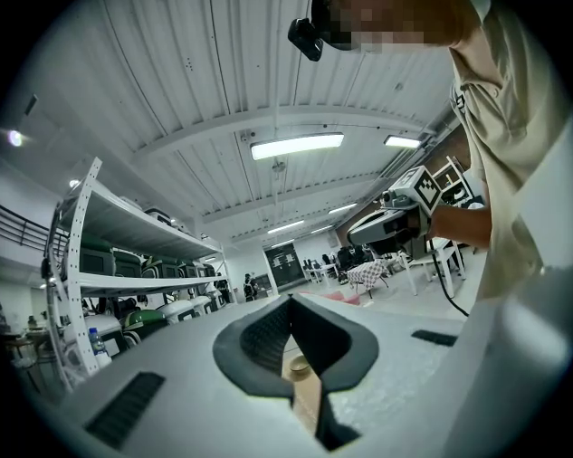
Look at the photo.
Q1. In this image, which is closer: point (407,219) or point (402,303)? Answer in a sentence.
A1. Of point (402,303) and point (407,219), the one nearer the lens is point (407,219).

Q2. Depth estimate for point (275,170), please. Answer in a sentence.
A2. Seen from the camera, point (275,170) lies at a depth of 1.79 m.

Q3. Please report how much more distance separates the camera from point (190,185) than from point (228,130). Answer in a sentence.
A3. Along the optical axis, point (190,185) is offset behind point (228,130) by 0.73 m.

